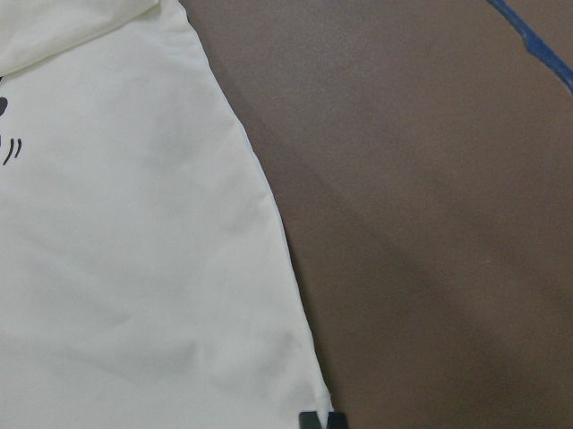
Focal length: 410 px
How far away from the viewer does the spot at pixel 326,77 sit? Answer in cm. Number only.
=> 25.4
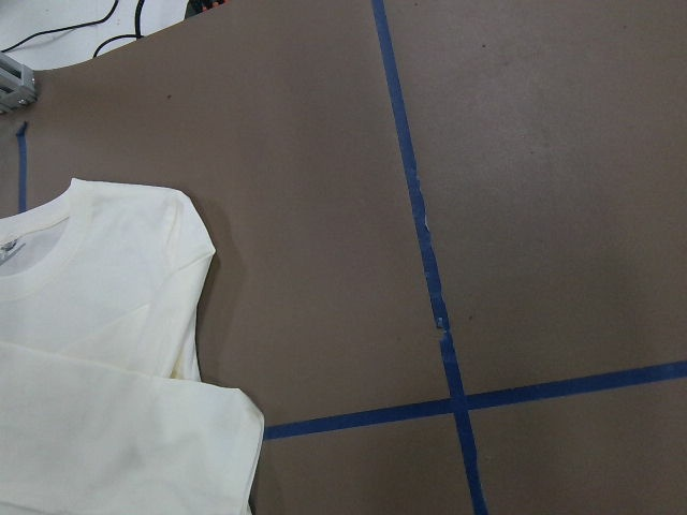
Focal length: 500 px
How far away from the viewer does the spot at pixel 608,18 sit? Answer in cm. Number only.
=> 37.1
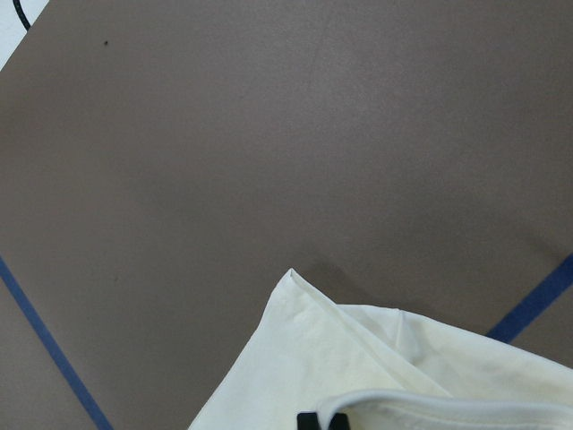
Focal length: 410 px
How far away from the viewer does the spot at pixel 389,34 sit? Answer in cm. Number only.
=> 24.2
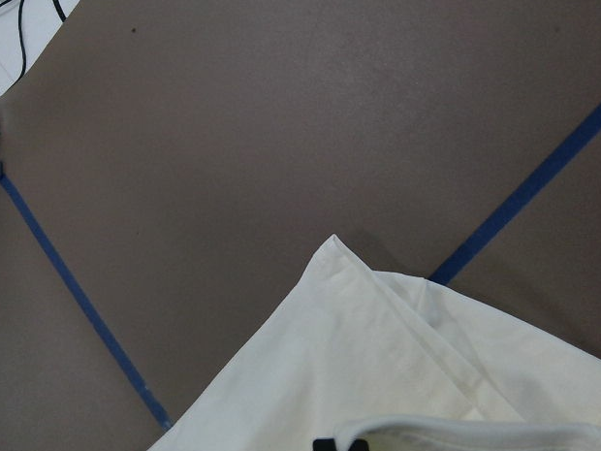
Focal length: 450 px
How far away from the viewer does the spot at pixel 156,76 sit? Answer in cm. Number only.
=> 37.2
